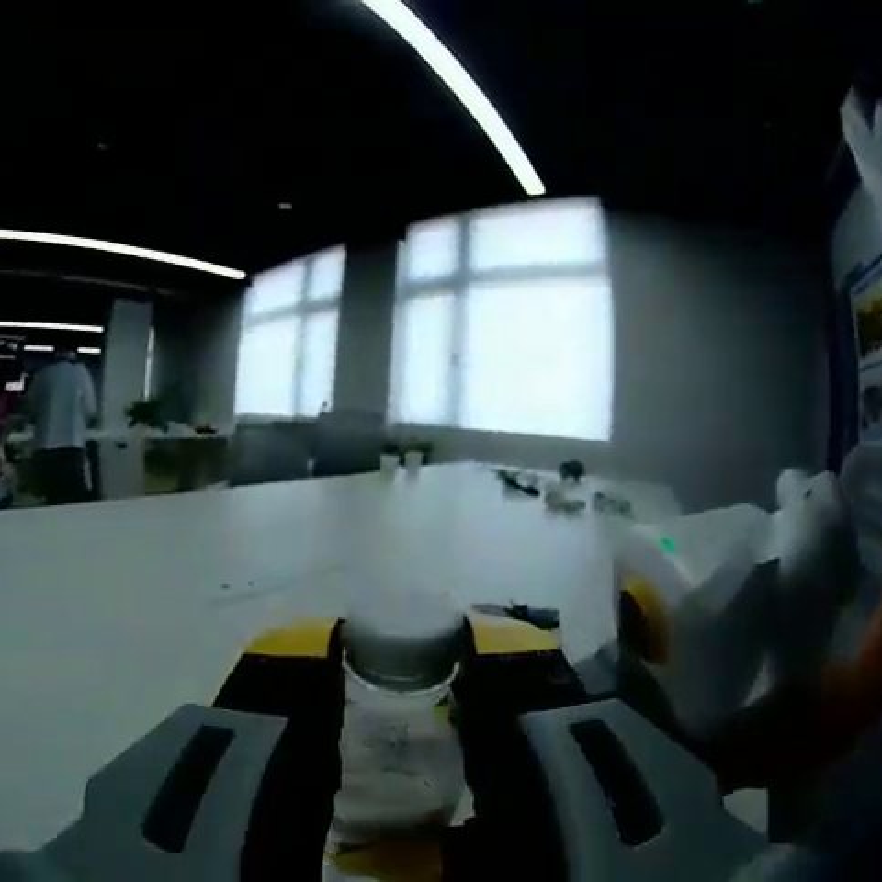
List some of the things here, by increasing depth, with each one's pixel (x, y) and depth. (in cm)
1. small potted plant: [416, 456]; 167.9 cm
2. small potted plant: [390, 447]; 286.3 cm
3. small potted plant: [142, 412]; 307.1 cm

